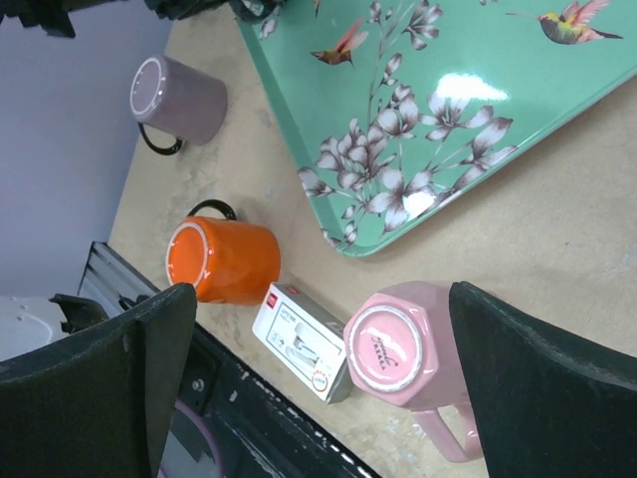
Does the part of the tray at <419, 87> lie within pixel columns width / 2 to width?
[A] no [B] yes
B

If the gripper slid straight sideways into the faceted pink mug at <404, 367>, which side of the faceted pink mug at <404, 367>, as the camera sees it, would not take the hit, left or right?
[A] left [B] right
B

